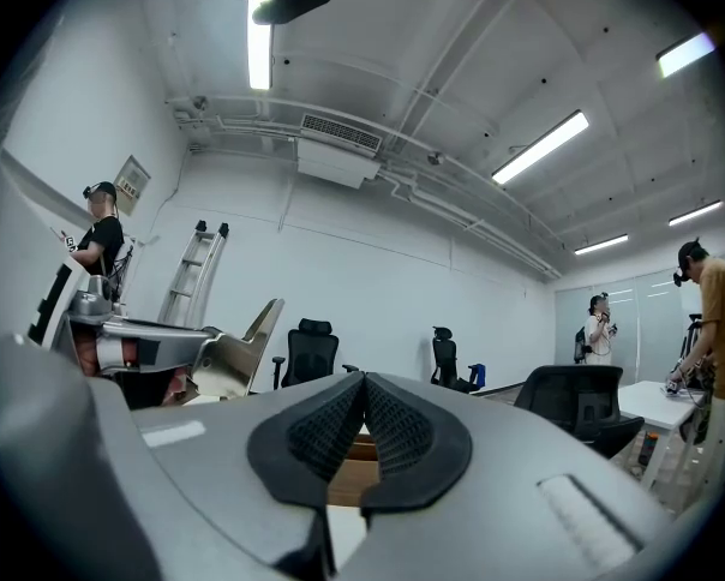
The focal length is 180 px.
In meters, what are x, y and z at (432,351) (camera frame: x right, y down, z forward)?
(2.222, 1.930, 5.484)

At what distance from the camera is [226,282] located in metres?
4.043

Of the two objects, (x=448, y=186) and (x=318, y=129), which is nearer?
(x=318, y=129)

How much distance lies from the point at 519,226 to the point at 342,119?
8310mm

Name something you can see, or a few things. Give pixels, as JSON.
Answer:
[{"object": "ladder", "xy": [193, 279]}, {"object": "container", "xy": [346, 478]}]

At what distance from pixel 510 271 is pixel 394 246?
20.781ft

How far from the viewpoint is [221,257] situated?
13.345 feet

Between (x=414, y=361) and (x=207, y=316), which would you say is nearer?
(x=207, y=316)

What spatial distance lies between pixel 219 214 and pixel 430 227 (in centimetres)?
678.2

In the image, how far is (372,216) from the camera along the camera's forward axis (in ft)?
18.083

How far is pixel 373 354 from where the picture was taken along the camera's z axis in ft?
16.164

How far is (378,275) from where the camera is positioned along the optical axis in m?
5.284

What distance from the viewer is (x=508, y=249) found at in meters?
6.275

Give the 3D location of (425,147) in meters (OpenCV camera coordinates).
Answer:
(1.473, -3.319, 3.470)

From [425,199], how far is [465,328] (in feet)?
14.874

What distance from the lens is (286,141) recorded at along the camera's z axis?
447.4cm

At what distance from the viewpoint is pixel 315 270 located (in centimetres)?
477.0
